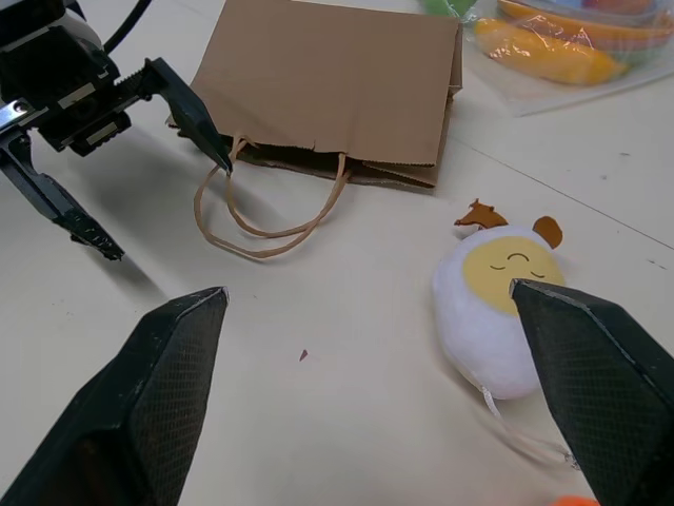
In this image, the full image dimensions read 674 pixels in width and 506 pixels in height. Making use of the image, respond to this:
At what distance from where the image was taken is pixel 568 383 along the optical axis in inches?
3.09

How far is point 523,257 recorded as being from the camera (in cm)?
20.5

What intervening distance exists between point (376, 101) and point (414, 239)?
0.11 meters

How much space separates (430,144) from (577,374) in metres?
0.24

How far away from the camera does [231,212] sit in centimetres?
27.7

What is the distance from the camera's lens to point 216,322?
0.10 m

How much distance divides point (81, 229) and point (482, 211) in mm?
226

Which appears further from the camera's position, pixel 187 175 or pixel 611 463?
pixel 187 175

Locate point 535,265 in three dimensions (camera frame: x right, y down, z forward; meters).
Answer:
(0.102, 0.007, 0.203)

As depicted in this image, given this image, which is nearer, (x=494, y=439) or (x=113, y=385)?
(x=113, y=385)

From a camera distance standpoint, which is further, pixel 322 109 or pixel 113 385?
pixel 322 109

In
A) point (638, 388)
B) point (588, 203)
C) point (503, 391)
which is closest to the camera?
point (638, 388)

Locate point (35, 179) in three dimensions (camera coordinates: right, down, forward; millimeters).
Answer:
(-135, -33, 192)

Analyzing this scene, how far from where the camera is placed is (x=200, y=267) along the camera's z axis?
9.95 inches

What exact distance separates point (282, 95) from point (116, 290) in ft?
0.59

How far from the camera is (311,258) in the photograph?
0.26 m

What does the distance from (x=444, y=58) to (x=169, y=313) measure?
30.9cm

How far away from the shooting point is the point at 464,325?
0.615 ft

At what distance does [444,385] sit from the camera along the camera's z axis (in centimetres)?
20.7

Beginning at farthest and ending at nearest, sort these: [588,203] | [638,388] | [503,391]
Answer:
[588,203] → [503,391] → [638,388]

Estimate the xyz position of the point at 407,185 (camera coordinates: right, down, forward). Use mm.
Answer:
(57, -47, 297)

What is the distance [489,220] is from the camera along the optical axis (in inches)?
10.13

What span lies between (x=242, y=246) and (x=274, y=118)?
10.3cm
